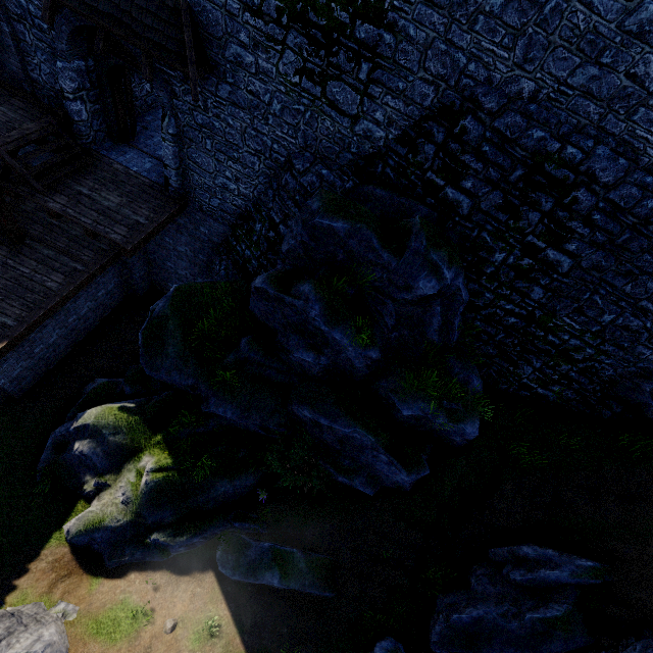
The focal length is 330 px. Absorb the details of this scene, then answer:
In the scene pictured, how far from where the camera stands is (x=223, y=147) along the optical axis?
31.4 ft

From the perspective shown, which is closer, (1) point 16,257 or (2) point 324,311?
(2) point 324,311

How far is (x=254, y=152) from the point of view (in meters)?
9.38

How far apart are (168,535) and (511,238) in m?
12.9

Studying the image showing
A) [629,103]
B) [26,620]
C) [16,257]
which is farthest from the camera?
[16,257]

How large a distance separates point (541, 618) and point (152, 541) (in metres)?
10.6

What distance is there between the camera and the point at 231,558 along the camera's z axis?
33.0ft

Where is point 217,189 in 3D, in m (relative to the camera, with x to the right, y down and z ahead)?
(-3.58, -4.52, 10.74)

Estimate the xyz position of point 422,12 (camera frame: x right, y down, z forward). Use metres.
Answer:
(1.83, -5.95, 6.19)

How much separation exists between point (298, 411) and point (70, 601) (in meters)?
8.31

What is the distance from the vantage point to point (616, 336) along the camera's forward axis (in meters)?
9.05

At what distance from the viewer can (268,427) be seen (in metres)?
9.95

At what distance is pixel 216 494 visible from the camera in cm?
1003

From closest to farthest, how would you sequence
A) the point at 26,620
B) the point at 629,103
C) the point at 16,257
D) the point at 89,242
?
the point at 629,103 → the point at 26,620 → the point at 16,257 → the point at 89,242

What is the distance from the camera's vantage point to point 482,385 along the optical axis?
10.6m

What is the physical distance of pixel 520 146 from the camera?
693 centimetres

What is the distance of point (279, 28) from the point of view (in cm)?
707

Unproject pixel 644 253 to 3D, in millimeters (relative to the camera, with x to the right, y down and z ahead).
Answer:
(7457, -1712, 7660)

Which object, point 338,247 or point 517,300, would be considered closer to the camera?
point 338,247

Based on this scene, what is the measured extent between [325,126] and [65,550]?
1442 centimetres

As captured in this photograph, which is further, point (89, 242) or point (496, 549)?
point (89, 242)

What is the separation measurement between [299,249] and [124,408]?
7.33 meters

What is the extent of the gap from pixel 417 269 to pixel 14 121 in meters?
12.3
